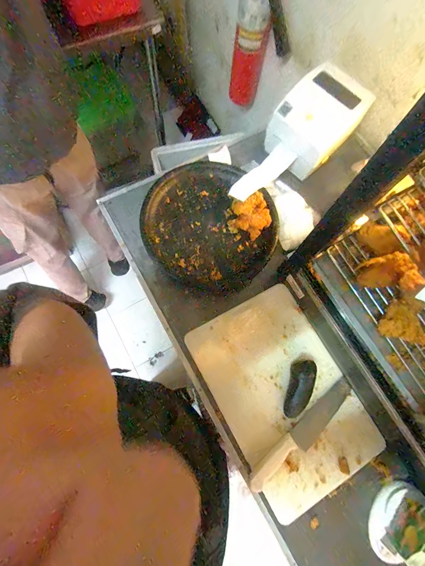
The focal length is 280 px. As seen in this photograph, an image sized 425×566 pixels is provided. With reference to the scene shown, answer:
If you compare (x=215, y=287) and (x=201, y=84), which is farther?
(x=201, y=84)

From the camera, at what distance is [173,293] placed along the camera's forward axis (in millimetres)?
706

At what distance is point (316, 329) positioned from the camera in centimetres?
71.7

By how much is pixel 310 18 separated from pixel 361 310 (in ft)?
2.97

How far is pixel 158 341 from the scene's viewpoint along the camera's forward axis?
4.724 ft

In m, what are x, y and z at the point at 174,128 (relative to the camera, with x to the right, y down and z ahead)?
(-0.219, -0.895, 1.634)

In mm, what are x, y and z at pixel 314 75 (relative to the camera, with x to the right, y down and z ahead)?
(254, -519, 706)

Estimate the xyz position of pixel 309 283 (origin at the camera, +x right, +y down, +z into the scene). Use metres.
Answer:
(0.232, 0.002, 0.678)

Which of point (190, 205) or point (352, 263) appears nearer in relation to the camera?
point (352, 263)

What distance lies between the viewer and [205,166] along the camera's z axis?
0.77 m

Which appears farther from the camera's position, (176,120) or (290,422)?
(176,120)

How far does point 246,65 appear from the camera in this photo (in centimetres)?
109.7

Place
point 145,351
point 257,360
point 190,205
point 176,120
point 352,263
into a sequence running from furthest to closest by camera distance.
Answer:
point 176,120 > point 145,351 > point 190,205 > point 257,360 > point 352,263

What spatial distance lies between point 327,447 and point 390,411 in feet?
0.53

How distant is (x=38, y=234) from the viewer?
912 mm

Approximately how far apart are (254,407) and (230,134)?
123.9cm

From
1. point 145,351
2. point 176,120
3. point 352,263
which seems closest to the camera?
point 352,263

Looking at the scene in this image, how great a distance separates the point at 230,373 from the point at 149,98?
113.3 centimetres

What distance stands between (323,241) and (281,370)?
0.31m

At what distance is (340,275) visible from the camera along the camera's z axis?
24.69 inches

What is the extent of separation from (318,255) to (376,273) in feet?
0.40

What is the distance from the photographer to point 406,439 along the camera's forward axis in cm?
60.7

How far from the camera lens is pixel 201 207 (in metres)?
0.75
